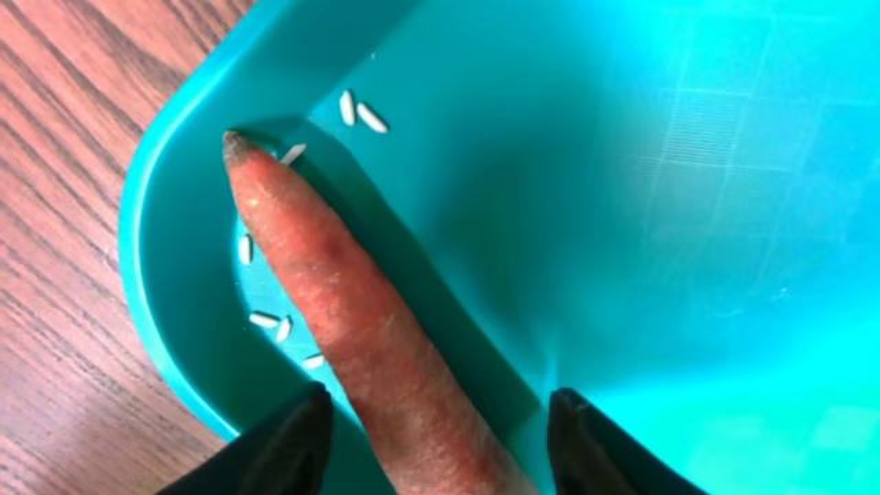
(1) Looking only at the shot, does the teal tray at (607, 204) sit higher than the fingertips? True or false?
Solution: true
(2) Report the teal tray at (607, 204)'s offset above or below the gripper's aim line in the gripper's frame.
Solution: 41 millimeters up
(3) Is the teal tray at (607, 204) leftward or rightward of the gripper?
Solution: right
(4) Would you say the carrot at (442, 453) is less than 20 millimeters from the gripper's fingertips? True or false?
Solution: true
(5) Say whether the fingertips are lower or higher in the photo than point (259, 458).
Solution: higher
